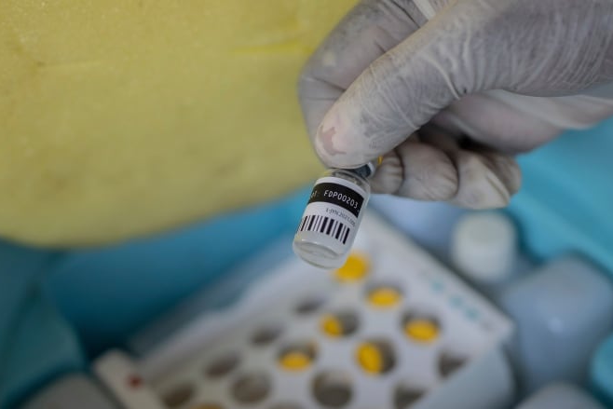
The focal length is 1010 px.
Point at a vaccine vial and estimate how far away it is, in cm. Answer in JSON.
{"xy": [333, 216], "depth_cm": 28.0}
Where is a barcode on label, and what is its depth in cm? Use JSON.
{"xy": [325, 226], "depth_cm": 27.9}
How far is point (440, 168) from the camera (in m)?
0.30
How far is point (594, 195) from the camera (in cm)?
38.0
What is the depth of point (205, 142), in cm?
37.4
